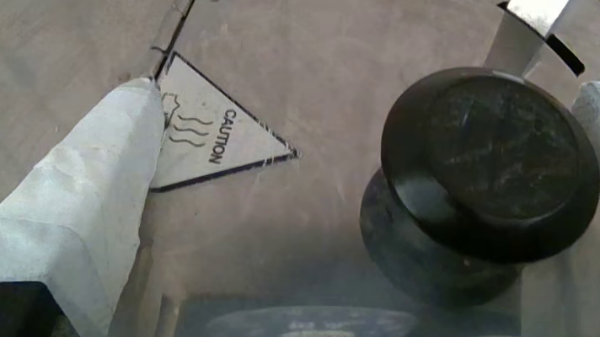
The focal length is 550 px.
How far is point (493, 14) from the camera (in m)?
0.169
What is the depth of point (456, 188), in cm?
9.8
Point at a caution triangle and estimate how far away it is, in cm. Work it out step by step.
Location: (218, 143)
Endpoints: (164, 191), (236, 103)
Span in the image = sqrt((236 - 164)^2 + (191 - 103)^2) = 114 px
True span ≈ 2.9 cm
Depth = focal length * true span / span in the image = 550 * 2.9 / 114 = 14.0 cm
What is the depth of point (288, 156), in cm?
13.8
